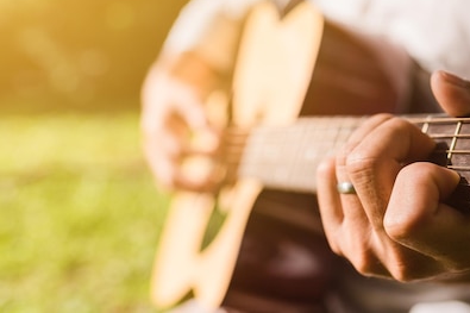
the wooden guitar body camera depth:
122.7cm
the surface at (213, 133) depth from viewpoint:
129.3cm
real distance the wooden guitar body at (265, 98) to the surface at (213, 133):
10.1cm
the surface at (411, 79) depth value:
110.0cm
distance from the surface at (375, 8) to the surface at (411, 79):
11.1cm
